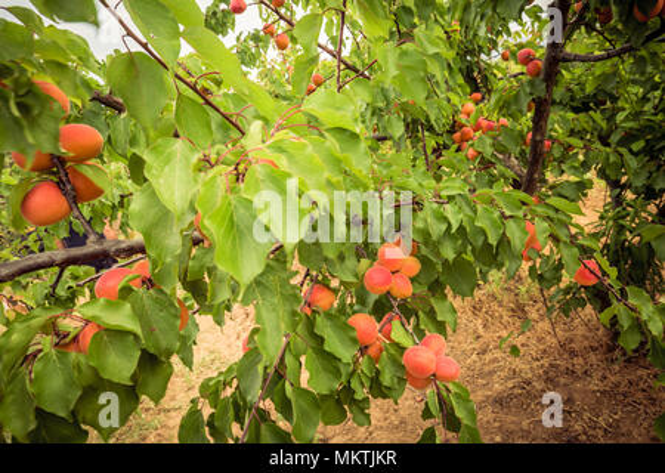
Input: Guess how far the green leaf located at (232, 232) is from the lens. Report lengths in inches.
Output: 12.6 inches.
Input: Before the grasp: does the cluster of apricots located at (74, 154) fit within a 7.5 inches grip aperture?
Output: Yes.
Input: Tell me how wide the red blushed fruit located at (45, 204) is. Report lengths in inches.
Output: 1.8 inches.
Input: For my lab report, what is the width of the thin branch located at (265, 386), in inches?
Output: 0.2 inches.
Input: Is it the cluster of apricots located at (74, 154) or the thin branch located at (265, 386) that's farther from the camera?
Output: The thin branch.
